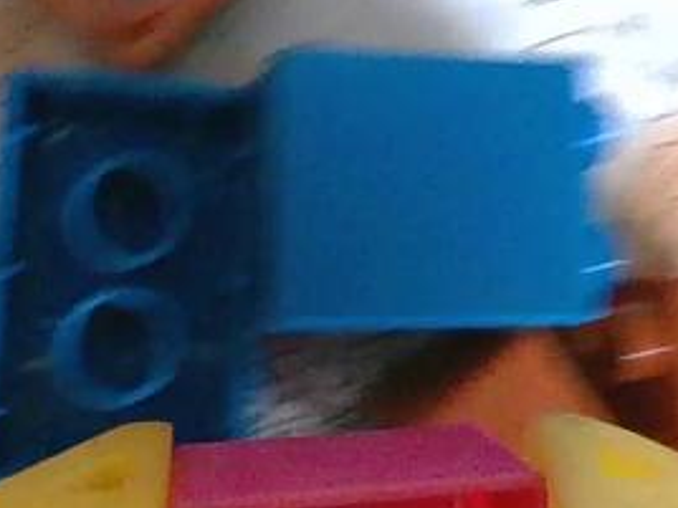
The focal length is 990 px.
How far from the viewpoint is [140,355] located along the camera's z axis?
0.391ft

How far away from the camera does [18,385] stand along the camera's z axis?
0.12 metres

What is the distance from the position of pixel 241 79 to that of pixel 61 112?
32 millimetres

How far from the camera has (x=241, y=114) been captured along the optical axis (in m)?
0.12

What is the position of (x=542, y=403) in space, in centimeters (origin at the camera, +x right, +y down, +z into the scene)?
(2.4, 1.7, 11.8)

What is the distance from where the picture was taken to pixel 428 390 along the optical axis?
0.443ft

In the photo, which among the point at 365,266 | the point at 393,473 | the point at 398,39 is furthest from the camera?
the point at 398,39

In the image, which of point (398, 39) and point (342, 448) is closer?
point (342, 448)

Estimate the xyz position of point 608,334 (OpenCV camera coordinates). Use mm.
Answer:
(34, 10, 125)

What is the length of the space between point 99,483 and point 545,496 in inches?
1.40

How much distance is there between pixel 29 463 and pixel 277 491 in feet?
0.16

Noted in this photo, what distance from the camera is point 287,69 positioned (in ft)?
0.37

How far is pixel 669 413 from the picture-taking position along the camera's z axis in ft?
0.40

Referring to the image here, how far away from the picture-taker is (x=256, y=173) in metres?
0.12

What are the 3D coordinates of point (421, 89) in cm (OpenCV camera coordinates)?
(1.0, -1.9, 11.4)

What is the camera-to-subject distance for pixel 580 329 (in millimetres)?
127

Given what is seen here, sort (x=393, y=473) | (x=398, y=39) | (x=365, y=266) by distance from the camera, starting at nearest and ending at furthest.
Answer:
1. (x=393, y=473)
2. (x=365, y=266)
3. (x=398, y=39)

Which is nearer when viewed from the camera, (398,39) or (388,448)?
(388,448)

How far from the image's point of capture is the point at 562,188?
0.12 meters

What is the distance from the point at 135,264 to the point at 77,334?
0.01m

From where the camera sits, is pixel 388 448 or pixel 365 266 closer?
pixel 388 448

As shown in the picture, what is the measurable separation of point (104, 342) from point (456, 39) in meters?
0.07

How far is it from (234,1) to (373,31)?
0.070 feet
